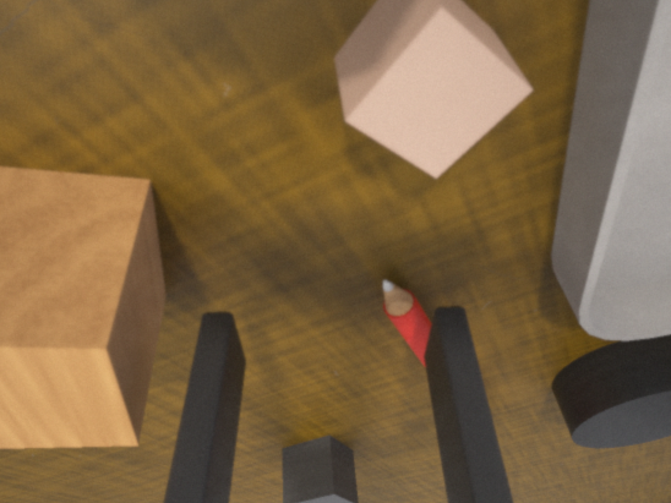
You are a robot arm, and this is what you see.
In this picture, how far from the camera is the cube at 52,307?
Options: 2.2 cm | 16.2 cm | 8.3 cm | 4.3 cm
8.3 cm
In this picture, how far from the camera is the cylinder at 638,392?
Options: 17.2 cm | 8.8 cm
17.2 cm
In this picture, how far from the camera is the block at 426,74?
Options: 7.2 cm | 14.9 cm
7.2 cm
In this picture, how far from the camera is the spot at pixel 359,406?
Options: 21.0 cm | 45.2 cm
21.0 cm
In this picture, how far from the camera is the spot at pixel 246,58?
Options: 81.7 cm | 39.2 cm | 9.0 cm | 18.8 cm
9.0 cm
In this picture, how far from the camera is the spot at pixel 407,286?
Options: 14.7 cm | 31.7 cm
14.7 cm
